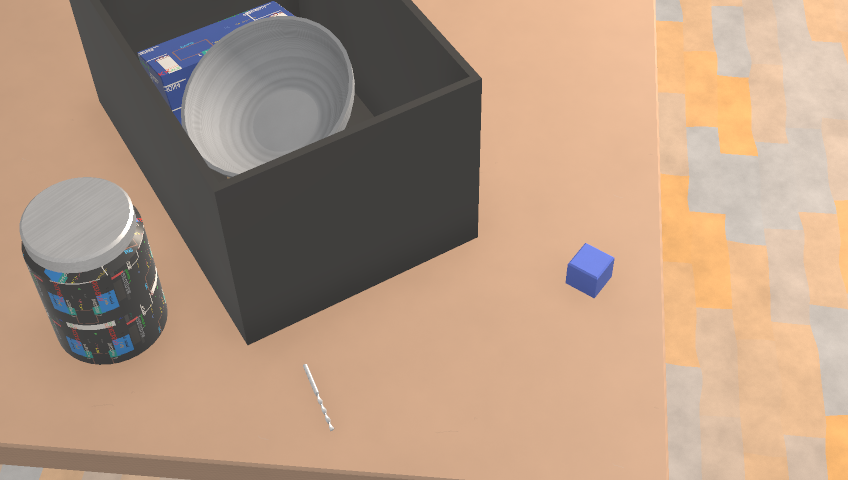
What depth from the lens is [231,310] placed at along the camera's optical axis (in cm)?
92.6

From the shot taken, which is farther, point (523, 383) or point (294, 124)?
point (294, 124)

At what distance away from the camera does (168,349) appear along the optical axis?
0.93 m

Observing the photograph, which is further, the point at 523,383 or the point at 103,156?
the point at 103,156

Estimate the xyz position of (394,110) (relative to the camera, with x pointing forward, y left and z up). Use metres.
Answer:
(0.840, 0.020, 0.086)

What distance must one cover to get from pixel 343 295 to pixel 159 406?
0.16 meters

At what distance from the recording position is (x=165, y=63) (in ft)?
3.27

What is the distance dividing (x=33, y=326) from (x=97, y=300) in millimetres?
115

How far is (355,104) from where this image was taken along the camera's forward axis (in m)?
1.08

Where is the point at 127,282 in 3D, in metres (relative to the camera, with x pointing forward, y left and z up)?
(0.859, 0.203, -0.029)

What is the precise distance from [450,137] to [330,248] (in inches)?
4.60

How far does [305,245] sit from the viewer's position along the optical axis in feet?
2.89

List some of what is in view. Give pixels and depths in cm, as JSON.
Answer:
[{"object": "jar", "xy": [93, 270], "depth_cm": 83.7}, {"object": "block", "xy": [589, 270], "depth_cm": 93.4}]

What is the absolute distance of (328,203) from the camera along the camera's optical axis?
2.832 ft

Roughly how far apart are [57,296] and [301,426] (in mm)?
189

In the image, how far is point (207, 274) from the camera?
3.138 ft

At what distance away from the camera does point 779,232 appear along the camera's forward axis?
2.05 meters
